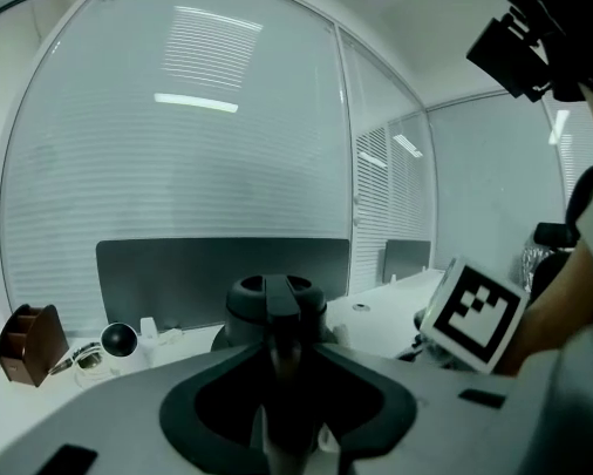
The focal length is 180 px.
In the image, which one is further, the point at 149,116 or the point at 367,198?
the point at 367,198

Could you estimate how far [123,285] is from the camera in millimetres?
303

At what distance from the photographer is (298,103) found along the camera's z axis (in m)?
0.617

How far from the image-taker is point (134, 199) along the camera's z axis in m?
0.357

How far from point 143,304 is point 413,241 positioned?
54.90 inches

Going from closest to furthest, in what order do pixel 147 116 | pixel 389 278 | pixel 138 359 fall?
pixel 138 359, pixel 147 116, pixel 389 278

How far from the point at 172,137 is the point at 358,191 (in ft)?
2.369

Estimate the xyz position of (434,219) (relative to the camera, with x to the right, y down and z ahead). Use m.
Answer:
(1.244, -0.185, 1.397)

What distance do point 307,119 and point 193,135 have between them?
427 millimetres

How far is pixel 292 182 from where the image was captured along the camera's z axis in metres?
0.607

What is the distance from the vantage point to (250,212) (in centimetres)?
53.2

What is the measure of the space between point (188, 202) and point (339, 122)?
70.8cm

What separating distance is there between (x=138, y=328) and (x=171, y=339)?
0.099m

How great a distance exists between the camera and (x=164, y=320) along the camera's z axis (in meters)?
0.355

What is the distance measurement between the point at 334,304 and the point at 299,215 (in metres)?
0.367

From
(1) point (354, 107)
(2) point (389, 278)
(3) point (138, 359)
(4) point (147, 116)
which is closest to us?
(3) point (138, 359)

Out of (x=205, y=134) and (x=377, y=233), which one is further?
(x=377, y=233)

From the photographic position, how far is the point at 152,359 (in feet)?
0.842

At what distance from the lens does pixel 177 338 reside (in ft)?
1.122

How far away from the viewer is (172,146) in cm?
40.6

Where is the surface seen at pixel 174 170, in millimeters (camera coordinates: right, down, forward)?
(-330, -192, 412)

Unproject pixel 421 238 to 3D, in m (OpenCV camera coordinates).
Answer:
(0.962, -0.010, 1.222)
